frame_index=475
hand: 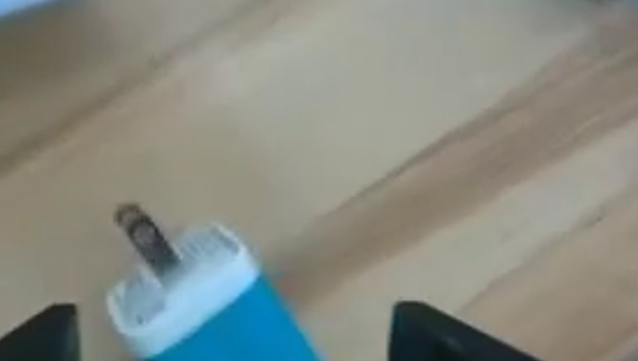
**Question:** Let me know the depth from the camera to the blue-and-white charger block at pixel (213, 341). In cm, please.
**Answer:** roughly 15.7 cm

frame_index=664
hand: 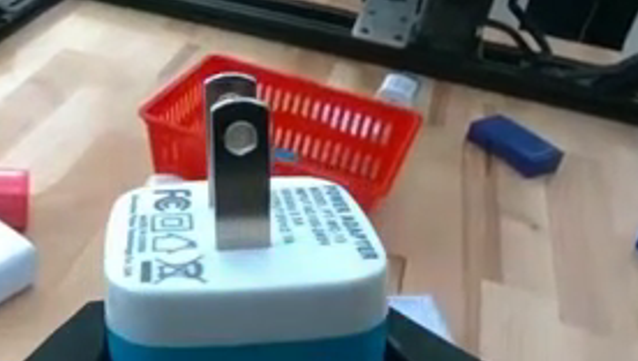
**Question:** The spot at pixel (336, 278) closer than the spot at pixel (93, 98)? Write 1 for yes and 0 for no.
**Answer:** 1

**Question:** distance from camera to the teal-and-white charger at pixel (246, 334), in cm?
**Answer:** roughly 8.1 cm

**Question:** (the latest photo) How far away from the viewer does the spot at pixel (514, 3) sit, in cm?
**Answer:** roughly 70.2 cm

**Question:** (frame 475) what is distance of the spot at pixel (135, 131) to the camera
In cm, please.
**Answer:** roughly 17.3 cm

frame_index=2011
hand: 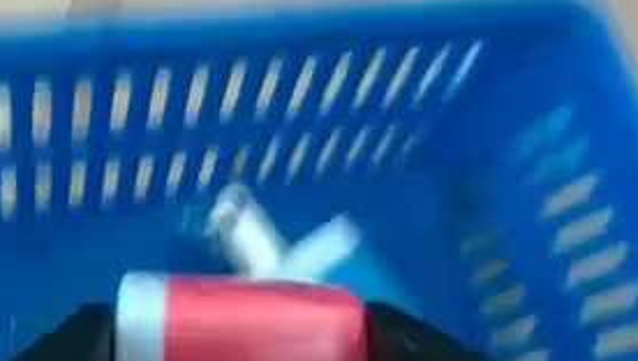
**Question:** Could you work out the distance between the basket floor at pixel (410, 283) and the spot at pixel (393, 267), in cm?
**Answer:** roughly 0.5 cm

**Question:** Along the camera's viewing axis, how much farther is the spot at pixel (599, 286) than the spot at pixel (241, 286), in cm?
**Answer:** roughly 5.5 cm

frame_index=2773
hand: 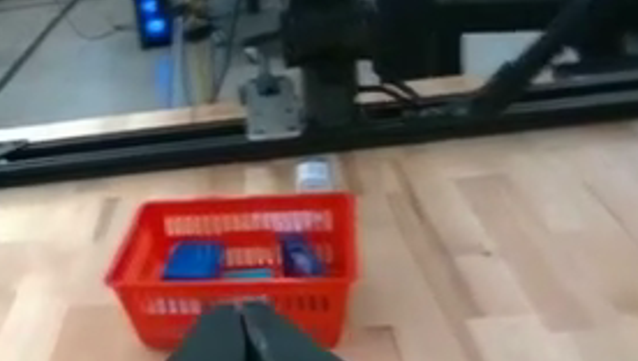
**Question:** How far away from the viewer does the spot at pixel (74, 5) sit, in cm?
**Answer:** roughly 492.8 cm

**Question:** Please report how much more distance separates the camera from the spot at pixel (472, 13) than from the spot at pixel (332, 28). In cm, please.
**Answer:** roughly 32.1 cm

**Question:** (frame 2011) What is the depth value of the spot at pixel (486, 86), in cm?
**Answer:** roughly 16.8 cm

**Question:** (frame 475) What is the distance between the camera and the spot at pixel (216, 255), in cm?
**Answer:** roughly 16.0 cm

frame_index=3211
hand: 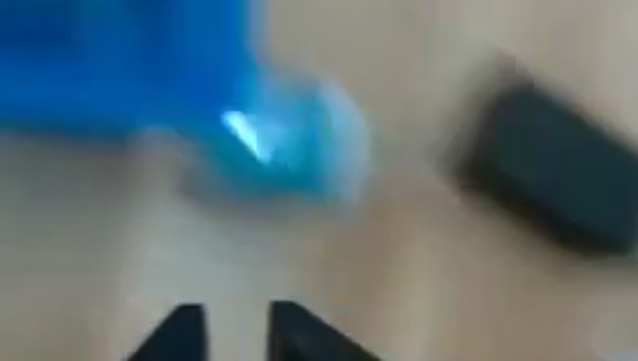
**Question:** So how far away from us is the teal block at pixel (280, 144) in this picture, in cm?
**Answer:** roughly 18.8 cm

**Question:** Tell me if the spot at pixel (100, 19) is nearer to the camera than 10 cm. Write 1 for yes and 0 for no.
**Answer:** 0

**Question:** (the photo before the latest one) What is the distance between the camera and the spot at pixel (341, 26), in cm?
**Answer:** roughly 67.9 cm

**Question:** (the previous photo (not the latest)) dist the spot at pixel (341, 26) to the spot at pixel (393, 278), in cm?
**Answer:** roughly 25.3 cm

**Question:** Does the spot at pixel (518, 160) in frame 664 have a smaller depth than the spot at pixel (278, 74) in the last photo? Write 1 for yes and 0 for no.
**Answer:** 0

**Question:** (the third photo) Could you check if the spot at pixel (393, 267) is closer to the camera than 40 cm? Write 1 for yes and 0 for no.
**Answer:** 1

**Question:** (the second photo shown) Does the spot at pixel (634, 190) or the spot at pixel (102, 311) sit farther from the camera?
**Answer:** the spot at pixel (634, 190)

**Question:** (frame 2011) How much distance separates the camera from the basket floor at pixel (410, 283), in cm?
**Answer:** roughly 18.1 cm

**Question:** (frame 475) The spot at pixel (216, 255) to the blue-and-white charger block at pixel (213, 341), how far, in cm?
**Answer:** roughly 1.8 cm

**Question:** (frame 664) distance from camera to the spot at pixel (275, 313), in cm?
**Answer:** roughly 8.1 cm

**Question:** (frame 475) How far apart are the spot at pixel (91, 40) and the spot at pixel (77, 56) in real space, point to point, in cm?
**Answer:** roughly 0.5 cm

